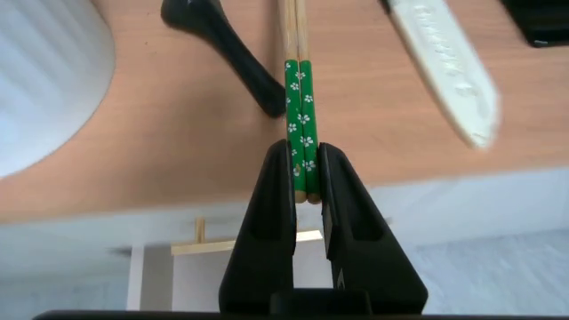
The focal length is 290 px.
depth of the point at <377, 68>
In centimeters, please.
24.6
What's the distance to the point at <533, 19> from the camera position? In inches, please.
11.2
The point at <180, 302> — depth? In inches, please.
19.6
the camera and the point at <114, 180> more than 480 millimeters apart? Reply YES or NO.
NO
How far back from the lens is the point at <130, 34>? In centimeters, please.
24.2
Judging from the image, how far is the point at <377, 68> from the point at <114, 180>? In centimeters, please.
21.8
